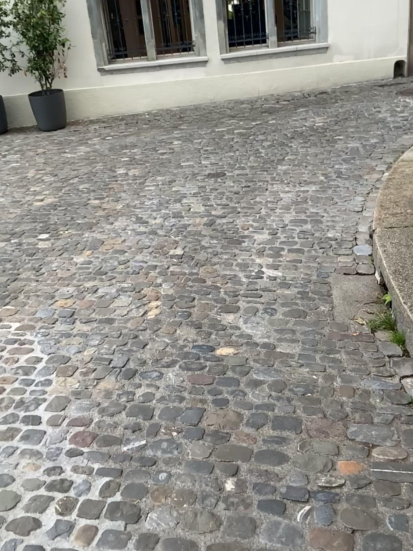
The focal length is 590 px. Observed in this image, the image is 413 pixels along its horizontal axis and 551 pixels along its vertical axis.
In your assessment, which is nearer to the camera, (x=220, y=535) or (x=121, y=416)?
(x=220, y=535)

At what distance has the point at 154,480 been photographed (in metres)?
2.08

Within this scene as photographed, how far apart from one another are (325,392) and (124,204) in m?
2.96

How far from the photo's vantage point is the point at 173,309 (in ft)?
10.7

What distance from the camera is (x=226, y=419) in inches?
93.1

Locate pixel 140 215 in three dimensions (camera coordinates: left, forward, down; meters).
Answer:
(0.52, 4.65, -0.48)

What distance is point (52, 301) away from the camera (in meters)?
3.50

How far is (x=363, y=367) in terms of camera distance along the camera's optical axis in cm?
264

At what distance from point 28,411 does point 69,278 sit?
136 cm

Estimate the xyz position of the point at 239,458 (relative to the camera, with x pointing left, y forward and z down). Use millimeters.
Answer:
(-122, 2143, 662)

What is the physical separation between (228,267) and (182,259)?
347 mm

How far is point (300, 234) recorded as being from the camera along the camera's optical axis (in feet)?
13.2

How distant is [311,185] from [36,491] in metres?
3.48

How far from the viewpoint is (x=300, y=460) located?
2.10 metres

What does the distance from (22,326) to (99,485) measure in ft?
4.65

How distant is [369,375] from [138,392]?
1018 mm

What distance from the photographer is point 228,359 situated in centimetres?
278

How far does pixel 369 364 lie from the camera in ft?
8.73

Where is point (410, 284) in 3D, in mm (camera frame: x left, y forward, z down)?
(-1013, 2901, 44)
